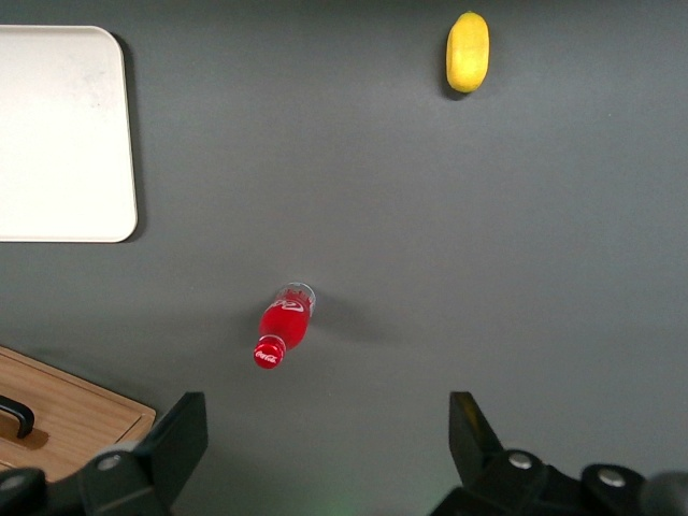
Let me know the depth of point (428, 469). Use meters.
0.630m
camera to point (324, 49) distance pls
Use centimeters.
52.4cm
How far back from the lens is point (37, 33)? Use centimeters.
52.2cm
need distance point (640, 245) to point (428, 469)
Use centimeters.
44.6cm
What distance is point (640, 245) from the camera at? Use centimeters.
56.8cm
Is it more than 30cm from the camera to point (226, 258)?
yes
